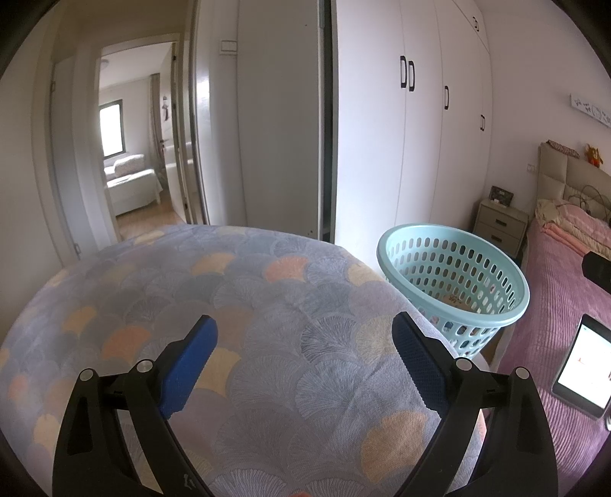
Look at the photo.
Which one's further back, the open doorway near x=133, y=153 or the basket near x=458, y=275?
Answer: the open doorway
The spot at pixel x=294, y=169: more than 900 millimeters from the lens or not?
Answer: no
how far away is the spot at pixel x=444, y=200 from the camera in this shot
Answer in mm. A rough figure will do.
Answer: 1157 millimeters
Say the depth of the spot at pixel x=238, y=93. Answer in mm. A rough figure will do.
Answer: 824 millimeters
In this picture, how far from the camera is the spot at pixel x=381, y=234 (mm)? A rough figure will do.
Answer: 834 millimeters
